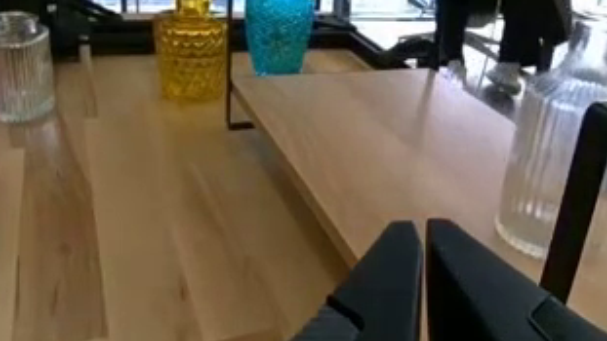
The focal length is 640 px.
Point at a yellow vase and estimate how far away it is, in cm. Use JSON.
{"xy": [190, 34], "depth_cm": 58.8}
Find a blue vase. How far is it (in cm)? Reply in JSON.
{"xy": [278, 2], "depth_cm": 63.4}
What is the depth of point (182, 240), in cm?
39.7
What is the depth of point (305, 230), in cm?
42.4
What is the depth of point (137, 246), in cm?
38.8
